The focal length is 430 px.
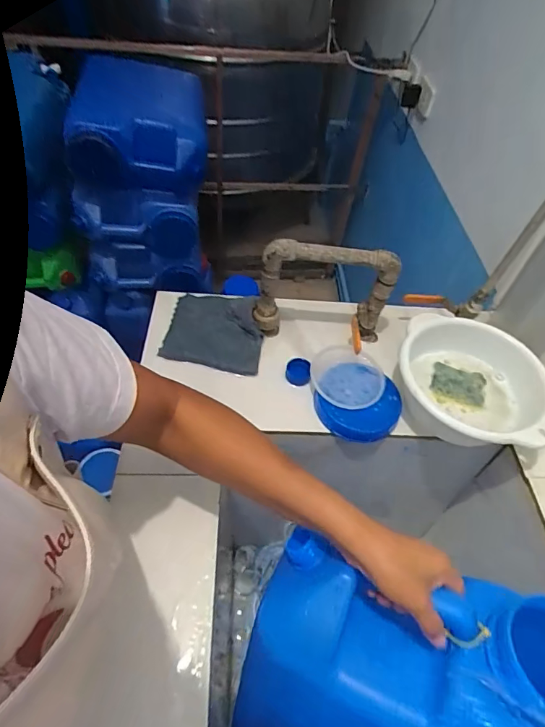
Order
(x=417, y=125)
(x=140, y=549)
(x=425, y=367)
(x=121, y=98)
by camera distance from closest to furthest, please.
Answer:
(x=140, y=549) → (x=425, y=367) → (x=121, y=98) → (x=417, y=125)

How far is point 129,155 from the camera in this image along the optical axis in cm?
101.2

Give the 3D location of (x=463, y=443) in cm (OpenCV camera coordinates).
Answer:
(27.0, 11.3, 60.2)

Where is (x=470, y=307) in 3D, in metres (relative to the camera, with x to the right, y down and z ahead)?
(0.305, -0.086, 0.654)

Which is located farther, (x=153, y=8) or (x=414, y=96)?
(x=153, y=8)

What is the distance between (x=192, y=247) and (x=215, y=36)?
2.786ft

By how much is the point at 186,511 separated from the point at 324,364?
291 millimetres

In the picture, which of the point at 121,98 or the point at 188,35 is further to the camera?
the point at 188,35

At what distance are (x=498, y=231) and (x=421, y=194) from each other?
383 millimetres

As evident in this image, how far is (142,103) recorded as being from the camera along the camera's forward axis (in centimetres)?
100.5

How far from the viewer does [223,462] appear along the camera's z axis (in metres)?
0.40

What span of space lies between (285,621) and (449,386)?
1.277 feet

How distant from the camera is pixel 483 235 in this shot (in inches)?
60.66

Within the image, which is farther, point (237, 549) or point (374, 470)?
point (237, 549)

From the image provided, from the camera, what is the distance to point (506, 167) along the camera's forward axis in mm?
1304

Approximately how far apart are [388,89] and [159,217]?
2.854 feet

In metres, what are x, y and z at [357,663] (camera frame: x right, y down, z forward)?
(0.078, 0.276, 0.392)

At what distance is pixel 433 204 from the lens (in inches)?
48.75

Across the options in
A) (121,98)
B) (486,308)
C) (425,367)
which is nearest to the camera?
(425,367)

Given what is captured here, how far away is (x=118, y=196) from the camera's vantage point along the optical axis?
43.16 inches

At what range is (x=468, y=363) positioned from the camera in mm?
661

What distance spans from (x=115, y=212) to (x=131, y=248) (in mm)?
122

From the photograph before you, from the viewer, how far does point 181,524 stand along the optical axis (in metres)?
0.50
